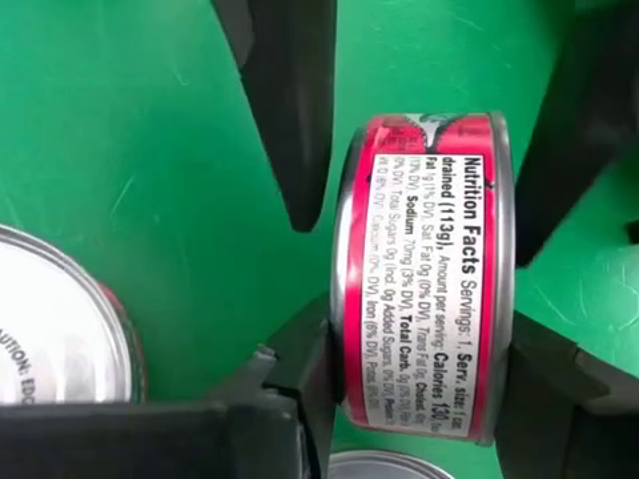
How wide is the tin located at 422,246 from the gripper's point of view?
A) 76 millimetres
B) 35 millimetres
B
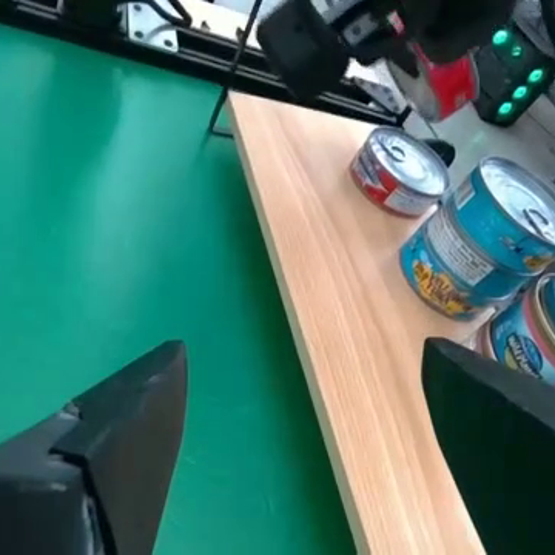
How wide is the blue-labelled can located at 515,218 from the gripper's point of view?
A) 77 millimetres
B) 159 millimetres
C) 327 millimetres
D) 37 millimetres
A
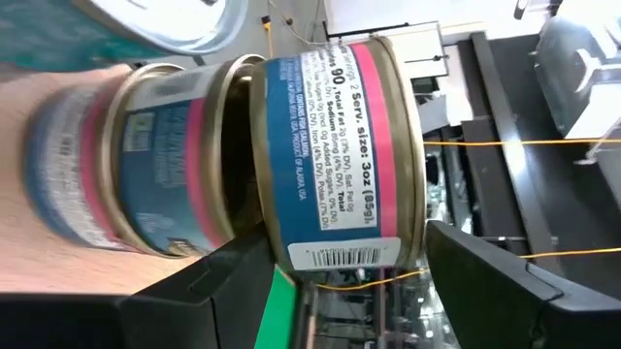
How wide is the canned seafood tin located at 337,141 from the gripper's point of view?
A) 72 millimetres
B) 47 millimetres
B
